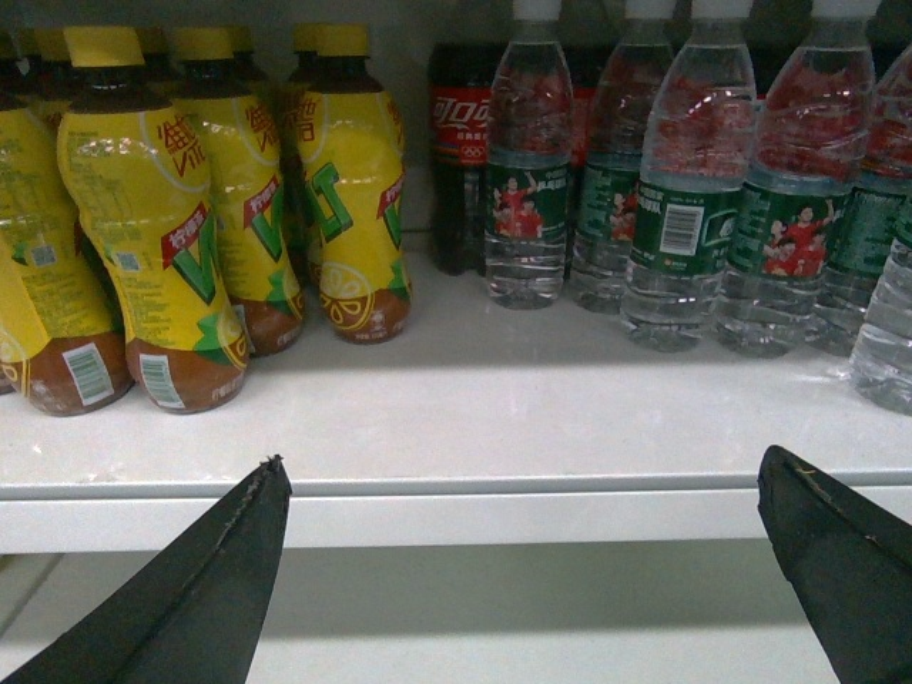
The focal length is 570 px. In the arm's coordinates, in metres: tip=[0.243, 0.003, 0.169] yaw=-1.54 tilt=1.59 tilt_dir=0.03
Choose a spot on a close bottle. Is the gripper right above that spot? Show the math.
Close bottle: at (698, 141)
Where the gripper would land: below the picture
Offset right in the picture ≈ 0.133 m
Offset up in the picture ≈ 0.281 m
Picture right, in the arm's axes = (cos(yaw), sin(yaw)) = (cos(-1.54), sin(-1.54)) = (0.031, -1.000)
Picture up, in the arm's axes = (-sin(yaw), cos(yaw)) = (1.000, 0.031)
Move = offset right × picture right + offset up × picture up = 0.133 × (0.031, -1.000) + 0.281 × (1.000, 0.031) = (0.285, -0.124) m
New position = tip + move = (0.243, 0.003) + (0.285, -0.124) = (0.528, -0.121) m
Distance to move = √(0.285² + (-0.124)²) = 0.311 m
Lined up (within 0.02 m)? 0.311 ≥ 0.02, so no
